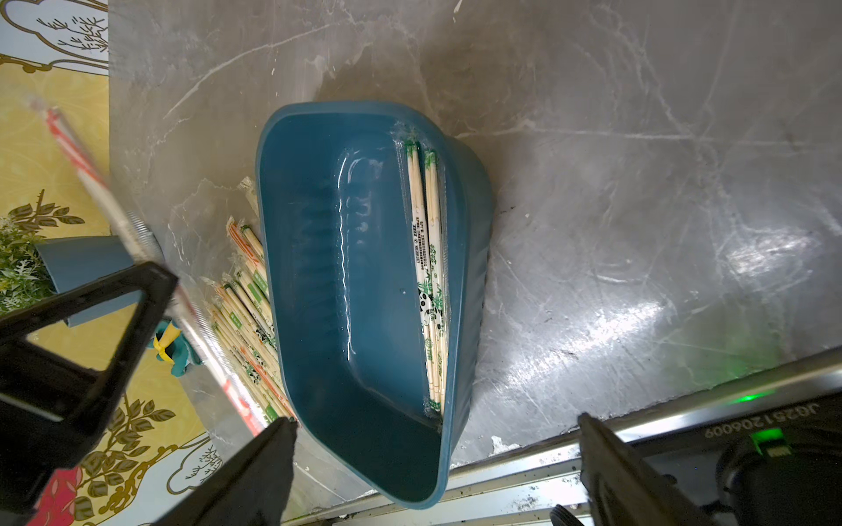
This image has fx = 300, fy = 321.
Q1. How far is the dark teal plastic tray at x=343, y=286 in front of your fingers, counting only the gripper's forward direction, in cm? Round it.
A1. 17 centimetres

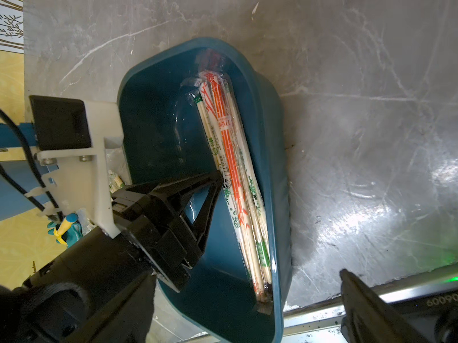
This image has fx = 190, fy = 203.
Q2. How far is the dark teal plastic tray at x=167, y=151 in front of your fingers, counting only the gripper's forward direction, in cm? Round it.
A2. 15 centimetres

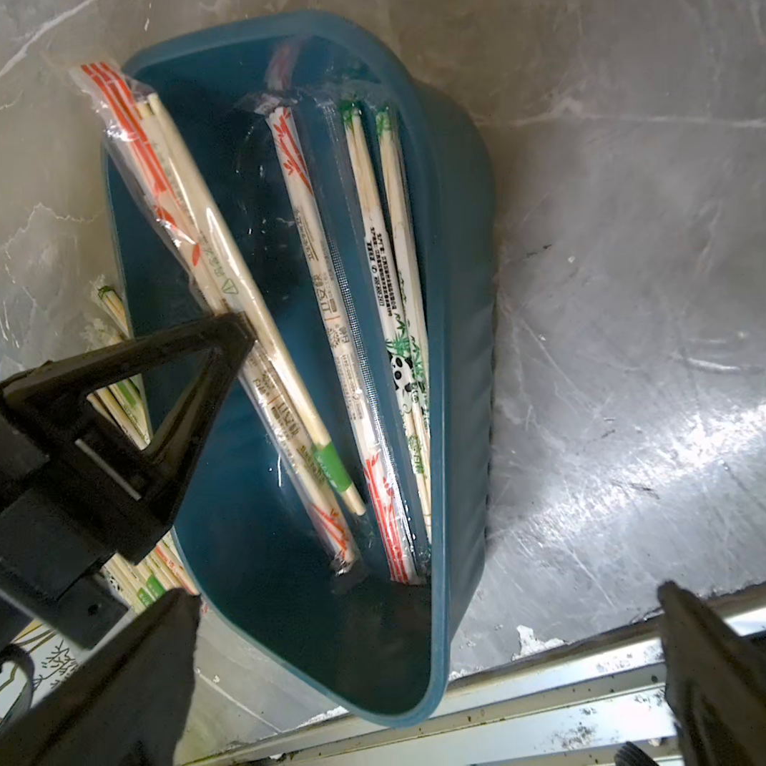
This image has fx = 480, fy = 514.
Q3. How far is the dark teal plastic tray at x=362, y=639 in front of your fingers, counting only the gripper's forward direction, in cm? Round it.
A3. 8 centimetres

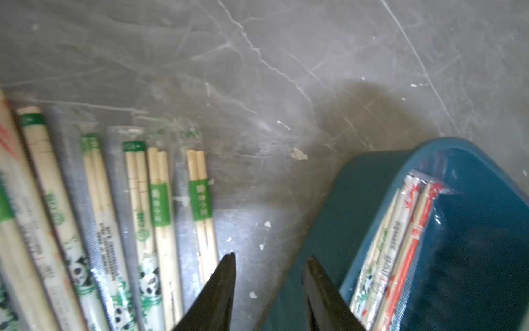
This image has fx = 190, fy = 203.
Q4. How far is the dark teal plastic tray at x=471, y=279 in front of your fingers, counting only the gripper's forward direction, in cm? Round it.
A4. 3 centimetres

